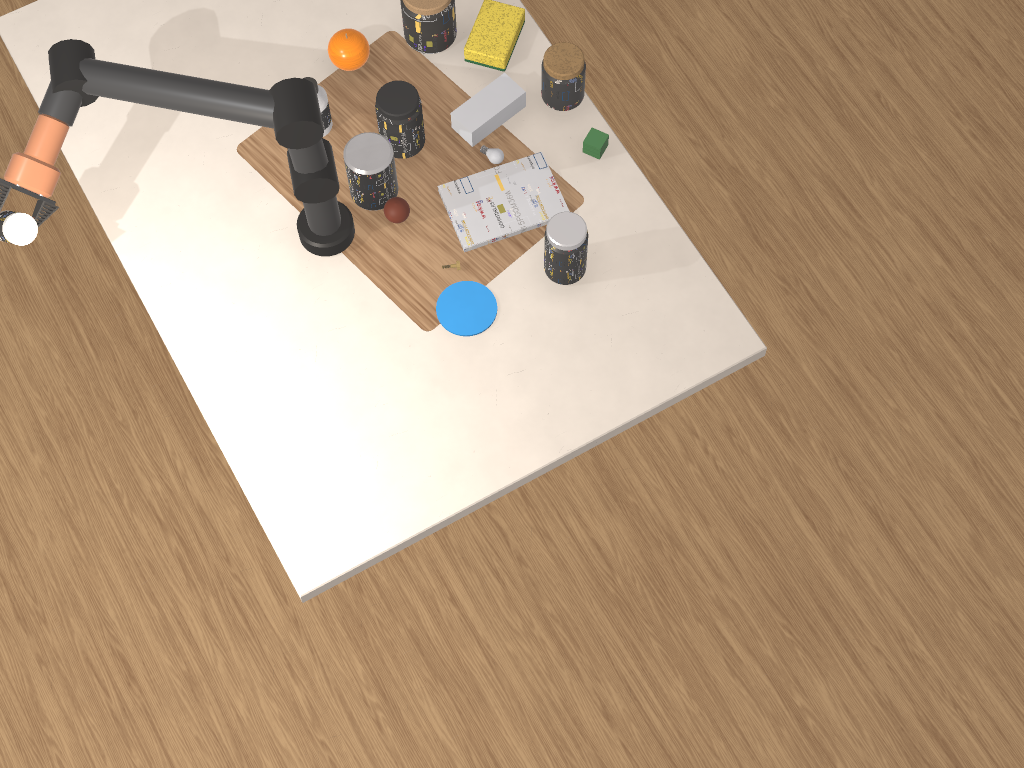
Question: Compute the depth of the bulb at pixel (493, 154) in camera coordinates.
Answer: It's about 247cm away.

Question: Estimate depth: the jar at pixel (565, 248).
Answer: Close to 230cm.

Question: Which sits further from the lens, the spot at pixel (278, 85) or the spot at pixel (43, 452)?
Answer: The spot at pixel (43, 452), I'd say.

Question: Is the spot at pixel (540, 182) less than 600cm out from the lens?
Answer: yes

